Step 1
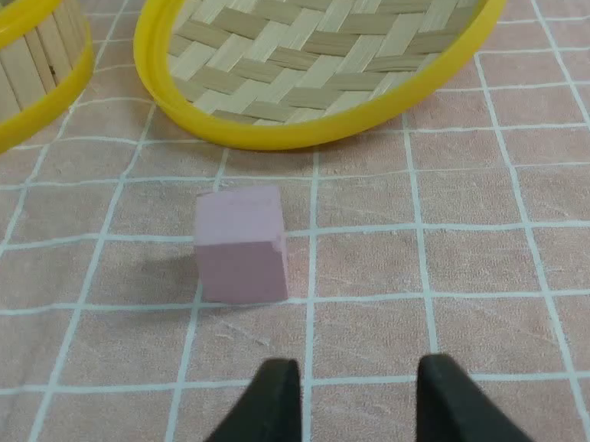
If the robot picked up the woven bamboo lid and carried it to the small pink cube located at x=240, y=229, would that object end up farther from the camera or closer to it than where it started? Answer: closer
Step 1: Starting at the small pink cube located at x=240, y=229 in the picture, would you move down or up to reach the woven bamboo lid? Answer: up
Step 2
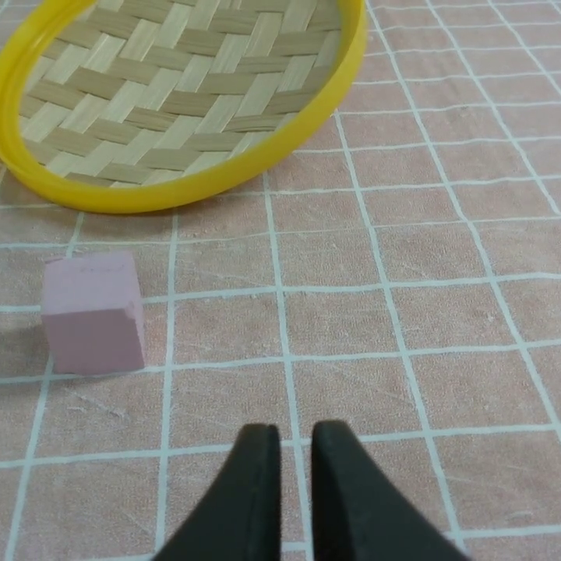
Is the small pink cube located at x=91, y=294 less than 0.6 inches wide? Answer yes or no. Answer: no
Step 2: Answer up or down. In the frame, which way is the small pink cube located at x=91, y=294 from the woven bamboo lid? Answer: down
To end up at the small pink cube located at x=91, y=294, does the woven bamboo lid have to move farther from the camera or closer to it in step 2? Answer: closer
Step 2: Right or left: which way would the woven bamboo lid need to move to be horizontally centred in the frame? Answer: right
